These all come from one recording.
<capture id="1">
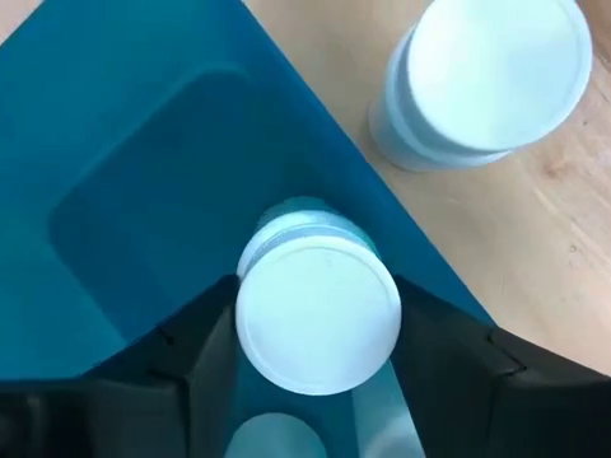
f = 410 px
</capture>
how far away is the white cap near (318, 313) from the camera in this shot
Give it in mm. 89 mm
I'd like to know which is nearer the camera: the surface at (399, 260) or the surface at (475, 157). The surface at (475, 157)
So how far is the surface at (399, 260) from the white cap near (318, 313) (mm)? 76 mm
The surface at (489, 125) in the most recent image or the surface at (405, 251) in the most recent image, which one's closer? The surface at (489, 125) in the most recent image
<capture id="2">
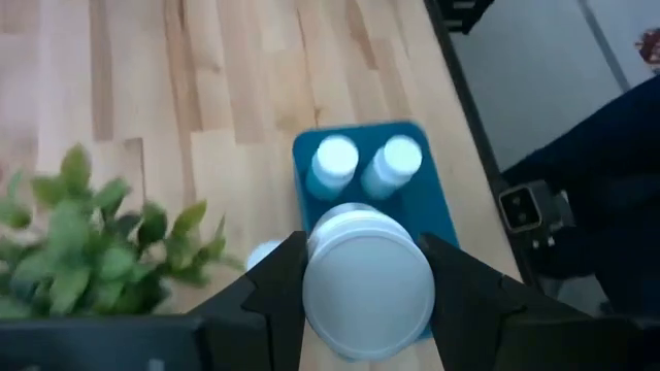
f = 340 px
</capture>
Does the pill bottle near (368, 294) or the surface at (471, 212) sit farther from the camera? The surface at (471, 212)
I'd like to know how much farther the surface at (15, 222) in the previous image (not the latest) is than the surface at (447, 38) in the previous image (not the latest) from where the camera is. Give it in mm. 68 mm
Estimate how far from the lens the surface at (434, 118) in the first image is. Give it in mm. 87 mm
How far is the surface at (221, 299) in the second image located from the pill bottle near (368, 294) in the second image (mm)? 37 mm
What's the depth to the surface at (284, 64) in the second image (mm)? 381 mm
